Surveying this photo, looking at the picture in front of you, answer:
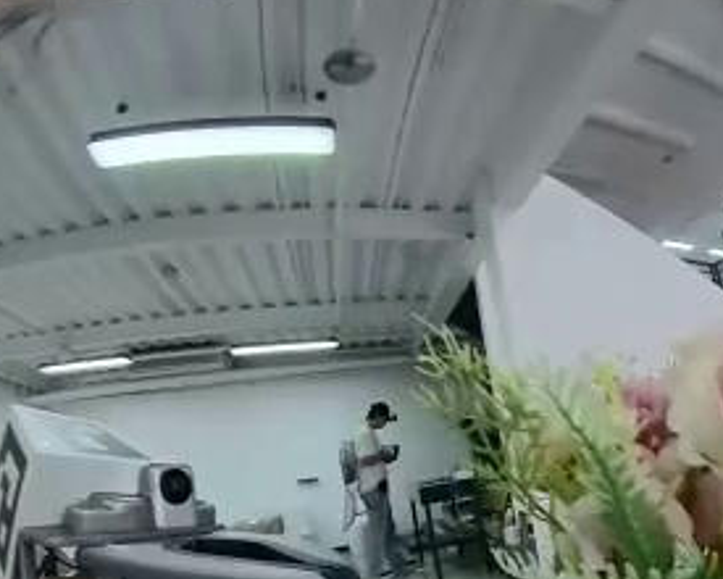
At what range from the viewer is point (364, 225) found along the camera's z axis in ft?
10.244

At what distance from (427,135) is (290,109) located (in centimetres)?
79.7

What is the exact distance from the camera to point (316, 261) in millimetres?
3854

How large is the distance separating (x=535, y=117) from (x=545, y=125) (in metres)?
0.121

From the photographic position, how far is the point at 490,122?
235.7cm

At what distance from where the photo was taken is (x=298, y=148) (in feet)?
6.832

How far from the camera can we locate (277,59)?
2.006 meters

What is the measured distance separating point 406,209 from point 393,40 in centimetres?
142.1

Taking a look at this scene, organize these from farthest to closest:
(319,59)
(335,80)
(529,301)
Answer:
1. (529,301)
2. (319,59)
3. (335,80)

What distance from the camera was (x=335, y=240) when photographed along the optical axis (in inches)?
129.06

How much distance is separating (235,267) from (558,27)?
308.6 cm

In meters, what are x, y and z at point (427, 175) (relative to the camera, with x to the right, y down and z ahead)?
(0.422, -0.802, 2.836)

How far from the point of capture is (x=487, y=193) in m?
2.767

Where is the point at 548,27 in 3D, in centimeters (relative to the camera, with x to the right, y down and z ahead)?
(77.5, -133.2, 173.0)

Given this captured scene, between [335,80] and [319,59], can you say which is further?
[319,59]

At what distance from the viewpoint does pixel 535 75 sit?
78.47 inches
